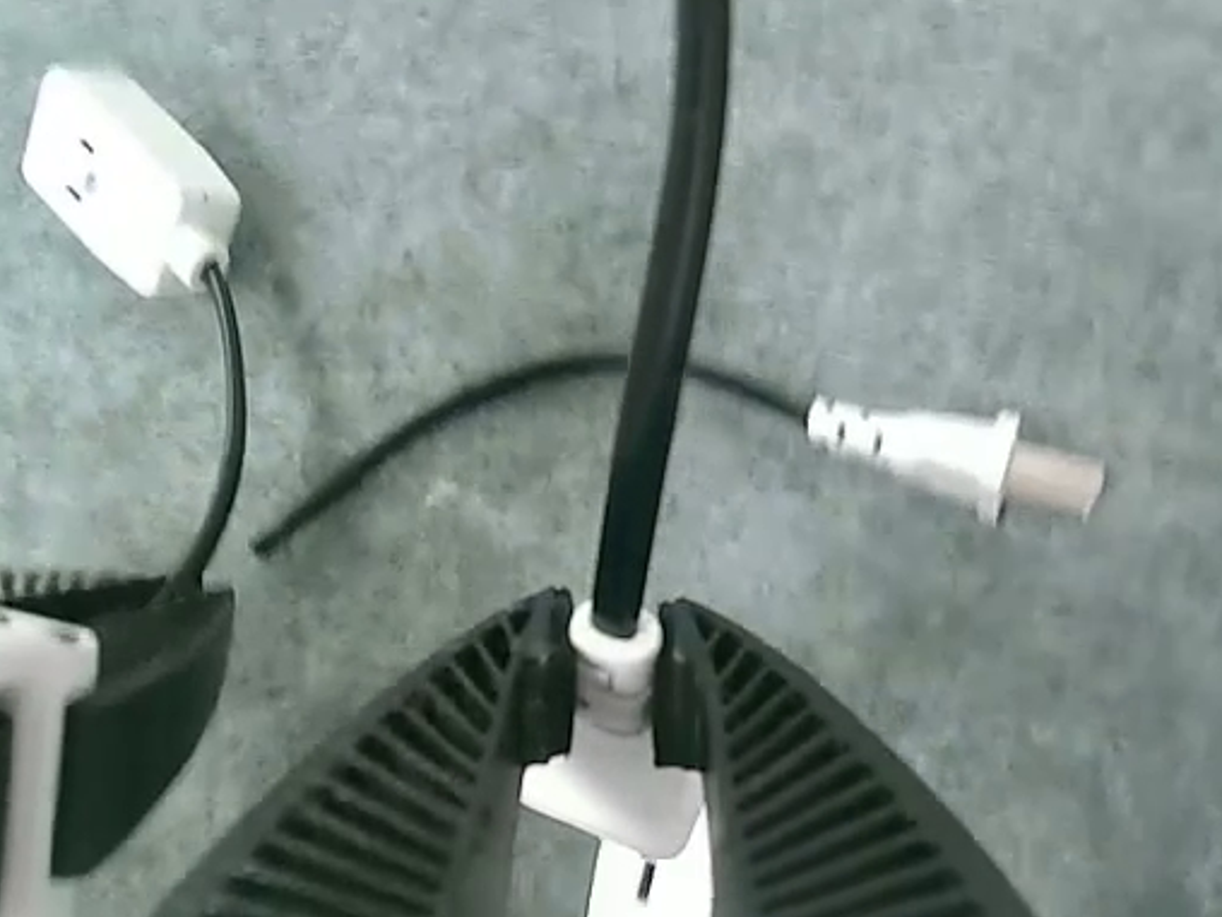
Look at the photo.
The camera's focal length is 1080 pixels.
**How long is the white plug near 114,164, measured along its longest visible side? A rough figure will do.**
It comes to about 2 in.

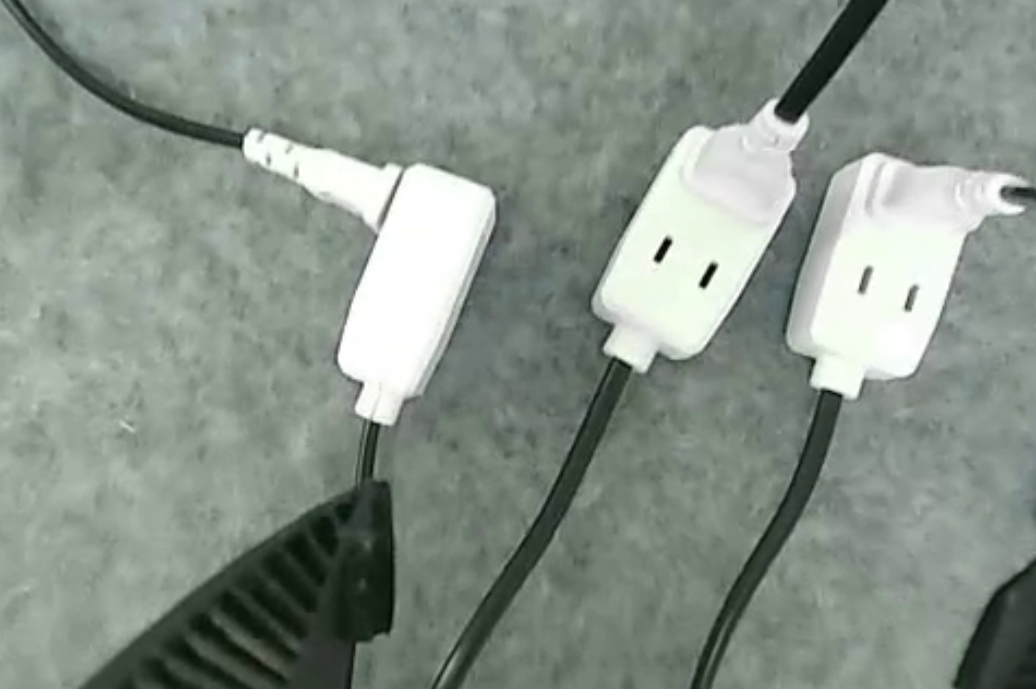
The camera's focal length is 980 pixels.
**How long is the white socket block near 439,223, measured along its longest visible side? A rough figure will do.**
It comes to about 2 in.

